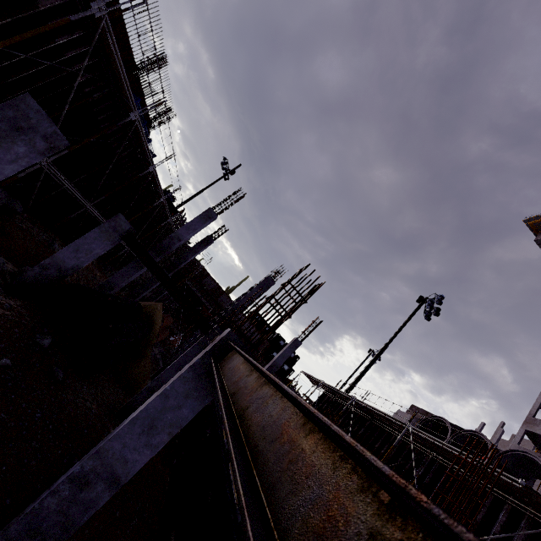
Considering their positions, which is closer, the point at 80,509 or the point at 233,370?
the point at 233,370

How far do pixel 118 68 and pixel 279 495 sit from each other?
12205 millimetres

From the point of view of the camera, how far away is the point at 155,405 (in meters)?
3.97

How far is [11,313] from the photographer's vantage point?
6.85 metres

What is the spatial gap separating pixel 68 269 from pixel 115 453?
6.88 metres

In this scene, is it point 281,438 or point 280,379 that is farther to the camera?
point 280,379

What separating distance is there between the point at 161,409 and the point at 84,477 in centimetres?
121

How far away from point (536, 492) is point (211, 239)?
737 inches

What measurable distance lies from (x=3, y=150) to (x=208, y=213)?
429 inches

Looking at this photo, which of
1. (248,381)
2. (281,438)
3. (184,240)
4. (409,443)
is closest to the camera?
(281,438)

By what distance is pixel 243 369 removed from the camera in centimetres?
285

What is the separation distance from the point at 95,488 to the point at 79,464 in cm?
41

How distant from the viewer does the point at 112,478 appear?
369 cm

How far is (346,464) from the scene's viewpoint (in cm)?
89

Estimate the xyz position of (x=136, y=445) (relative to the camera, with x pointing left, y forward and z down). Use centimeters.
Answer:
(190, 383, 247)

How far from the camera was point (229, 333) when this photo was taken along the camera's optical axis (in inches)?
173

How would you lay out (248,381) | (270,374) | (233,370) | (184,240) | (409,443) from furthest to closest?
(184,240), (409,443), (233,370), (248,381), (270,374)

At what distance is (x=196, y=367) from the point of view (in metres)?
4.19

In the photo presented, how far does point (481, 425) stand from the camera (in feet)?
198

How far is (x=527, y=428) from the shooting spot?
3128 centimetres

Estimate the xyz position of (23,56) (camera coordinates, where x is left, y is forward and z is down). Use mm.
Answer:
(7677, 8398, -6653)

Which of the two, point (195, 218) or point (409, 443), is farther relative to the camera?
point (195, 218)

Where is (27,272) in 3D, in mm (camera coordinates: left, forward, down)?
(7342, 8172, 64)
